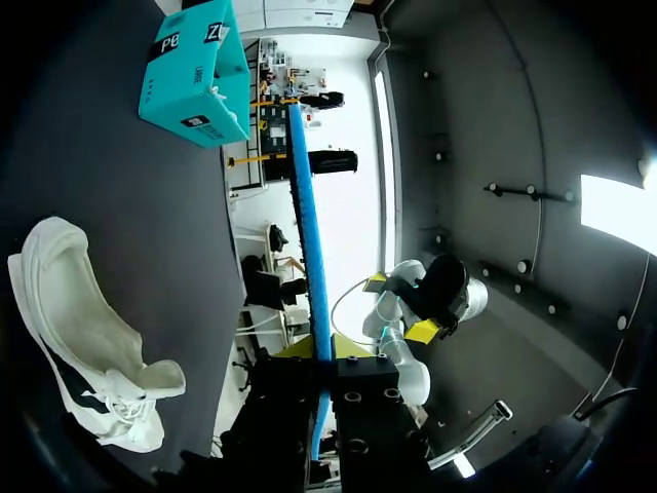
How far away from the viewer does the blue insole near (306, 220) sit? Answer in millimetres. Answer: 85 mm
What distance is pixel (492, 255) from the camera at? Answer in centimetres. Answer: 204.5 cm
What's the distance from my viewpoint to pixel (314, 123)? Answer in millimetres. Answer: 2826 mm
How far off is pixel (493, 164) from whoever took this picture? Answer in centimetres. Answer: 178.2 cm
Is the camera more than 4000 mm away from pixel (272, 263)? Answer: nope
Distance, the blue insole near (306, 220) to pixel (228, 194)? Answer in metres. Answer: 0.933 m
